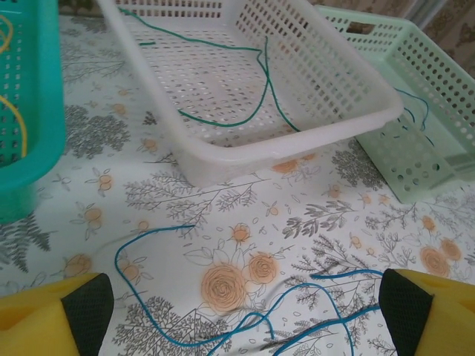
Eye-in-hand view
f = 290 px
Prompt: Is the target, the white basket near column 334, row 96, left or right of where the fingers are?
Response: right

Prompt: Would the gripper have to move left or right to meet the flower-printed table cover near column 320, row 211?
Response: right

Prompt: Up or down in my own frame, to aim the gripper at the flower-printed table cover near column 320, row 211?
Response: down

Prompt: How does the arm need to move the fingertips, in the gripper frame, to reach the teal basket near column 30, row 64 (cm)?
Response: left: 22.9cm; up: 4.7cm; forward: 26.2cm

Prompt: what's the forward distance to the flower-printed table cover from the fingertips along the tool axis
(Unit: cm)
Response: 20.9cm

